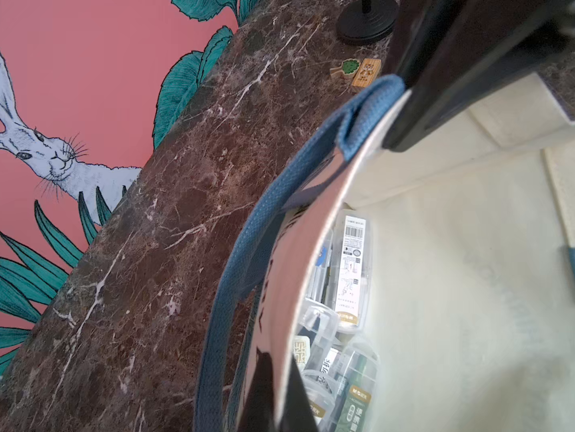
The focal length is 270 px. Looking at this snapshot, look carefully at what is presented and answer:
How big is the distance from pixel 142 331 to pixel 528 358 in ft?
1.484

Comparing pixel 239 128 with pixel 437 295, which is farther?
pixel 239 128

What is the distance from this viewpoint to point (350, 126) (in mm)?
92

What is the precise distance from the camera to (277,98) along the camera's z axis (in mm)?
522

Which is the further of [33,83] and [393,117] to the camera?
[33,83]

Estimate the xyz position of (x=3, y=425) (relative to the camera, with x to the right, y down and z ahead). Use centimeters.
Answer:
(-44.6, 30.7, 40.5)

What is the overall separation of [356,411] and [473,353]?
0.370 ft

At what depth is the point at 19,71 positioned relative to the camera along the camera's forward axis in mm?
357

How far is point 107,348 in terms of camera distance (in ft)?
1.344

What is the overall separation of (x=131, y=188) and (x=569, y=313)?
0.635m

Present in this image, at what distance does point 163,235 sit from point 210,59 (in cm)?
41.1

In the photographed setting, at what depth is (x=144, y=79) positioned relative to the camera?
0.507 meters

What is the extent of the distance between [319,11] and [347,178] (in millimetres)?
660

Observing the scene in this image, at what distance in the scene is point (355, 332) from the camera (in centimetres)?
27.4

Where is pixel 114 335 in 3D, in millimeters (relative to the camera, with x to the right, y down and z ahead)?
(-273, 175, 415)

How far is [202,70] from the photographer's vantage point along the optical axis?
614 mm

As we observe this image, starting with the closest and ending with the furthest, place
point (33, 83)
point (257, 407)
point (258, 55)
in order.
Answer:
1. point (257, 407)
2. point (33, 83)
3. point (258, 55)

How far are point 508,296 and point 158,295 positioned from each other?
1.423ft

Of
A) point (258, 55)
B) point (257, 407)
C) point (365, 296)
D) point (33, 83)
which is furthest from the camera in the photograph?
point (258, 55)

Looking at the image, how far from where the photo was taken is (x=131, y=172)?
0.537 m

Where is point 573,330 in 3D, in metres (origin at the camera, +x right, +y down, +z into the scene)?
(0.207, 0.078, 0.206)

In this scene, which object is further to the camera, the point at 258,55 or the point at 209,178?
the point at 258,55

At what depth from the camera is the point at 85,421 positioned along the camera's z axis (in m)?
0.373
